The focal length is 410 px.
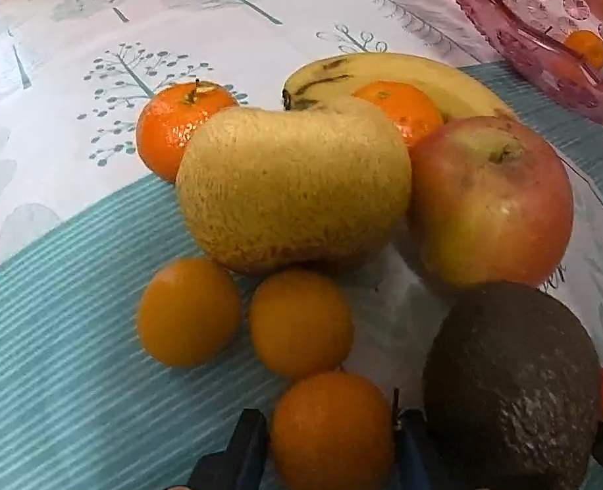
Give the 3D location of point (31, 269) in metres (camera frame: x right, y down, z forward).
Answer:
(-0.114, 0.005, 0.144)

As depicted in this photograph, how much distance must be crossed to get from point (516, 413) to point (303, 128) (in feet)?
0.295

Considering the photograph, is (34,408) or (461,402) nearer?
(461,402)

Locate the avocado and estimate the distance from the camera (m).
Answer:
(516, 394), 0.083 m

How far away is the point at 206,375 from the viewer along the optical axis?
0.425 ft

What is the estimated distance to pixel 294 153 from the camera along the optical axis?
101 millimetres

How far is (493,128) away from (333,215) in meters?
0.071

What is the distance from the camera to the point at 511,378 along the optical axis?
0.085m

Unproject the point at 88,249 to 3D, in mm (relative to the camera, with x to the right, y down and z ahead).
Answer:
(-88, -2, 151)

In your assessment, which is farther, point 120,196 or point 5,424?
point 120,196

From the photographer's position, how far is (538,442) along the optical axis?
78mm

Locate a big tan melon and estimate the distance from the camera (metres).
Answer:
(293, 188), 0.101 metres

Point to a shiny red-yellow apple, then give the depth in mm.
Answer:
(491, 201), 110 mm

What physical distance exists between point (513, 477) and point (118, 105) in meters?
0.236

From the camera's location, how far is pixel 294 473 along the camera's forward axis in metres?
0.091

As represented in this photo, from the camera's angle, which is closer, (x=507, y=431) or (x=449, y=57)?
(x=507, y=431)

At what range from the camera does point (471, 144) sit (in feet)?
0.399

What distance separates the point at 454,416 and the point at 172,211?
0.428ft

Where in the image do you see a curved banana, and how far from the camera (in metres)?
(407, 78), 0.179 metres

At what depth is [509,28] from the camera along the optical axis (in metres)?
0.173

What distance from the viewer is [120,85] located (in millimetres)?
205
